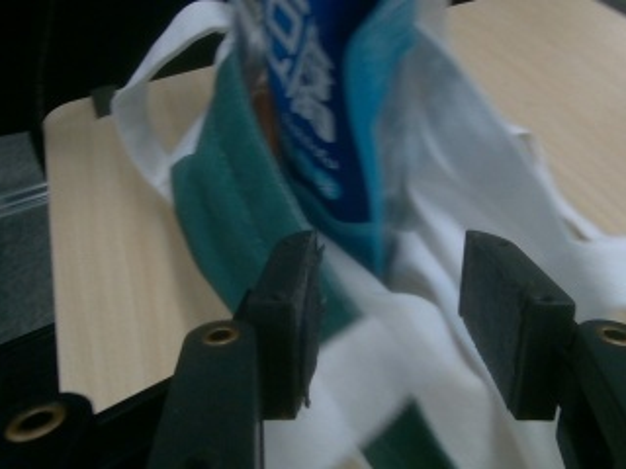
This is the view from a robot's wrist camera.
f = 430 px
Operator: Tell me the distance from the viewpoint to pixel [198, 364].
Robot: 63mm.
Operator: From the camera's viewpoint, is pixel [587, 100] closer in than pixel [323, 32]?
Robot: Nope.
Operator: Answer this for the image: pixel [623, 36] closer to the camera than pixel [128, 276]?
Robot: Nope.
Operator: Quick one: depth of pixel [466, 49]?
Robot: 408mm.
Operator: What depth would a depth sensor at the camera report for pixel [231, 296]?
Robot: 252mm.
